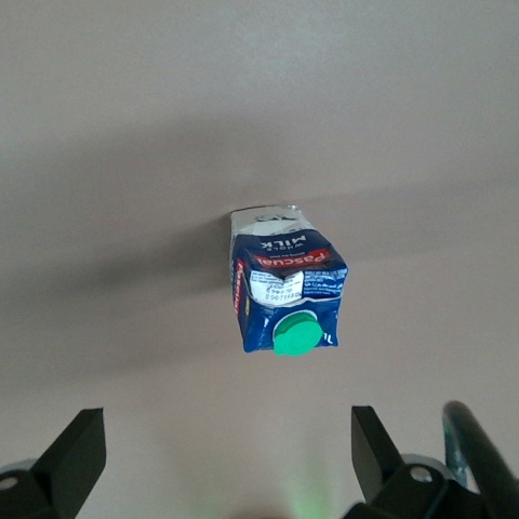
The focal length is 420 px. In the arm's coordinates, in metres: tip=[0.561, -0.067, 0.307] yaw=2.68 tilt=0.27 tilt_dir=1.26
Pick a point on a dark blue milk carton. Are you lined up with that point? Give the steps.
Dark blue milk carton: pixel (288, 270)
Going straight down, the gripper lands at: (230, 222)
Offset right in the picture ≈ 0.039 m
Offset up in the picture ≈ 0.008 m, ignoring height (the point only appears below the landing spot because of the viewpoint)
Picture right, in the arm's axes = (cos(yaw), sin(yaw)) = (cos(2.68), sin(2.68)) = (-0.895, 0.445)
Picture up, in the arm's axes = (-sin(yaw), cos(yaw)) = (-0.445, -0.895)
Move = offset right × picture right + offset up × picture up = 0.039 × (-0.895, 0.445) + 0.008 × (-0.445, -0.895) = (-0.038, 0.010) m
Goal = tip + move = (0.561, -0.067) + (-0.038, 0.010) = (0.523, -0.057) m
Length of the move = √((-0.038)² + 0.010²) = 0.039 m
Lined up (within 0.02 m)? 0.039 ≥ 0.02, so no
